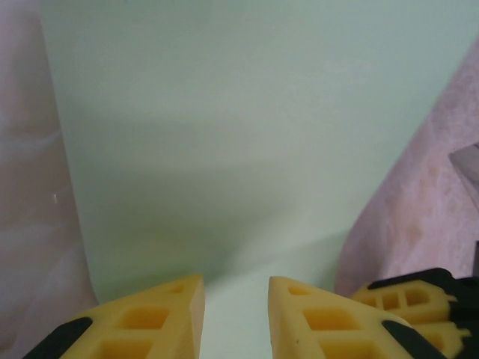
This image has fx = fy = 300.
Measured along the approach axis, the fingertips are short of the green sheet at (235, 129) by 4.0 cm.
For a straight-on approach to the green sheet, shift the end effector 0.1 cm to the left and 4.1 cm up.
